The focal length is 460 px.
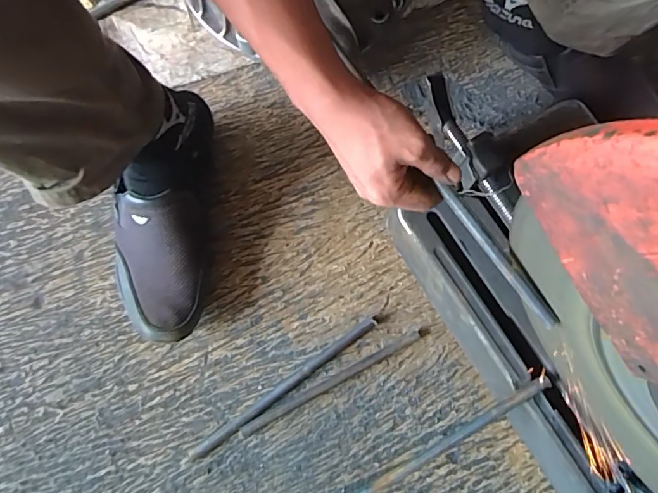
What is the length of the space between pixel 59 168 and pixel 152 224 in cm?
12.9

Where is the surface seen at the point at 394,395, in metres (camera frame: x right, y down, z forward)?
(0.074, 0.169, 0.522)

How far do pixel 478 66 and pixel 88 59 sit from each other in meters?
0.46

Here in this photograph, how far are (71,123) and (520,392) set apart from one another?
0.46 m

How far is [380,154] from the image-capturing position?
32.6 cm

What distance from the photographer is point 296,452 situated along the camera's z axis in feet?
1.68

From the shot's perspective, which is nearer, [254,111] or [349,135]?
[349,135]

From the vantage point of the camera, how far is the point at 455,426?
513 millimetres

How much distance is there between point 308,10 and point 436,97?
0.19m

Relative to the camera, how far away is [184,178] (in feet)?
1.57

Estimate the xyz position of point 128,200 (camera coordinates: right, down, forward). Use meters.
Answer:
(-0.206, -0.048, 0.484)

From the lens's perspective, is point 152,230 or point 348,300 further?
point 348,300

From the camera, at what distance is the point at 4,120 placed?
31.4 centimetres

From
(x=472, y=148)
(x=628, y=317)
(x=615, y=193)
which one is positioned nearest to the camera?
(x=615, y=193)

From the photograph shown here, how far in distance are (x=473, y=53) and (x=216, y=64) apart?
33.6 centimetres

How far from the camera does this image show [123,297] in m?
0.52

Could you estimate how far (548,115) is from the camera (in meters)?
0.50

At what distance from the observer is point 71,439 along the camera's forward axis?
0.52m

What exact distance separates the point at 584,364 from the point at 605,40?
32.5 centimetres

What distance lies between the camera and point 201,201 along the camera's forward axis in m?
0.51

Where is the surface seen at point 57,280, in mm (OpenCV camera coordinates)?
(-314, 39, 552)

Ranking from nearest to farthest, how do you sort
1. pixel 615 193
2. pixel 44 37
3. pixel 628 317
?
pixel 615 193
pixel 628 317
pixel 44 37

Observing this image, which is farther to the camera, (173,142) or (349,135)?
(173,142)
